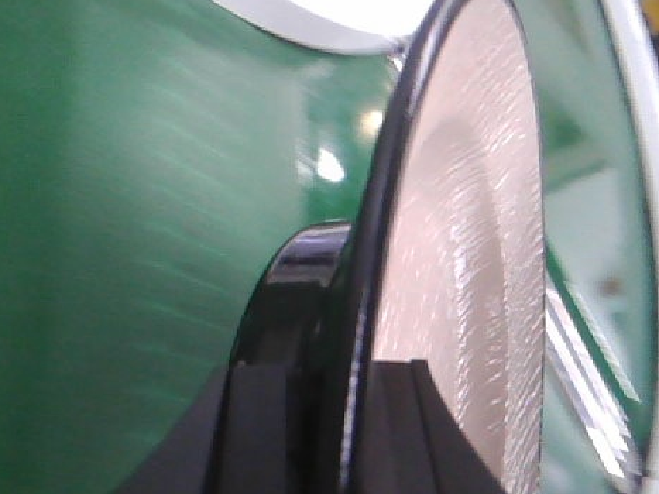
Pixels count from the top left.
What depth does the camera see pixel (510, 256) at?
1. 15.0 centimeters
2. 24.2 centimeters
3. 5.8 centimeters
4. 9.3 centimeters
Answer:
2. 24.2 centimeters
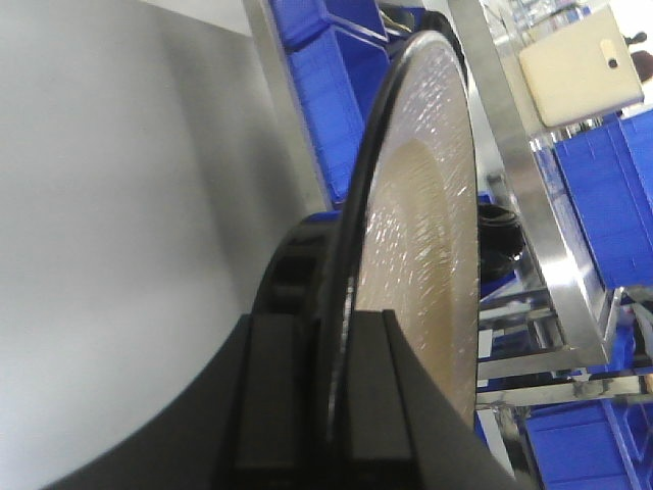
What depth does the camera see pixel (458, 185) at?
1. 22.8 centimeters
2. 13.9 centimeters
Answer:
1. 22.8 centimeters
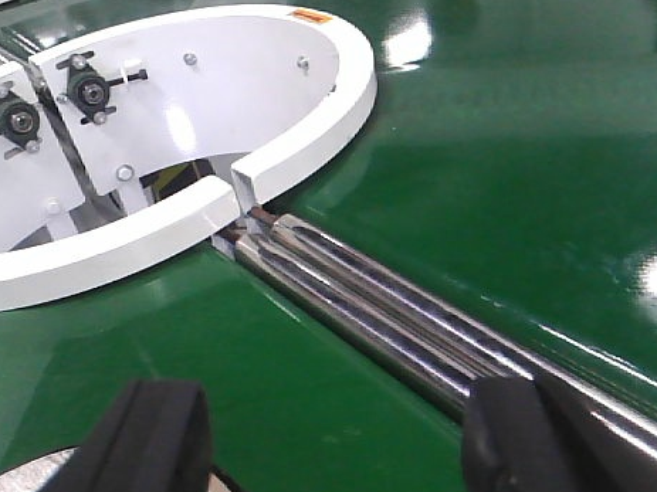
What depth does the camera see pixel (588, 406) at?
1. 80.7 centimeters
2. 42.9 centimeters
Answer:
2. 42.9 centimeters
